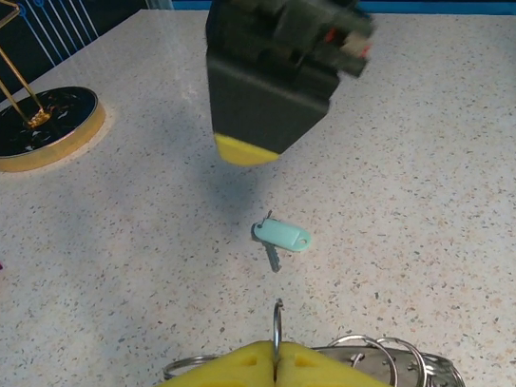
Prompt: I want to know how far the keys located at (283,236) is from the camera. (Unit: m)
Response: 0.301

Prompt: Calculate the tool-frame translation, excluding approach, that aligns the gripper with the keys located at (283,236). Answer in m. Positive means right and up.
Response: (0.005, -0.070)

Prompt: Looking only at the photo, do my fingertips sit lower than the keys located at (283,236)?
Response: yes

